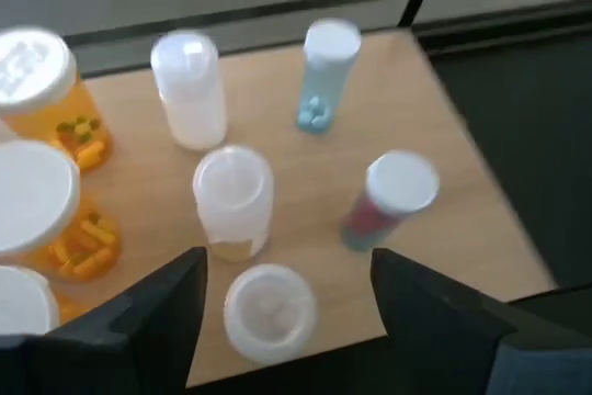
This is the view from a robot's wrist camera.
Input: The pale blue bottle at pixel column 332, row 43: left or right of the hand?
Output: right
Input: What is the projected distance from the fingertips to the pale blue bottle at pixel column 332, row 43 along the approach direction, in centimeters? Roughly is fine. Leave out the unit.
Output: 9
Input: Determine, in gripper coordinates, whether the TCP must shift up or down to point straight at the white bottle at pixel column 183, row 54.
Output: up
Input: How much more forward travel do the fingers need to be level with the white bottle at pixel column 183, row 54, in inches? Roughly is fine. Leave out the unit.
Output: 3
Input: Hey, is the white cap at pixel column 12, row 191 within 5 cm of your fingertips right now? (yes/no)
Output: no
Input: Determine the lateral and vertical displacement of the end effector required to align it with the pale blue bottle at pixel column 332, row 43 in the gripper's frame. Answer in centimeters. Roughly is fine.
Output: right 3, up 7
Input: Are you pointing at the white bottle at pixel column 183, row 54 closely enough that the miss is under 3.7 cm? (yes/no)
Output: no
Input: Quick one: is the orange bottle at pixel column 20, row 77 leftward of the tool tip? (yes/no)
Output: yes
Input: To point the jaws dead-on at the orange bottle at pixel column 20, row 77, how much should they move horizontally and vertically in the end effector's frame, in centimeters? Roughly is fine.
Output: left 11, up 5
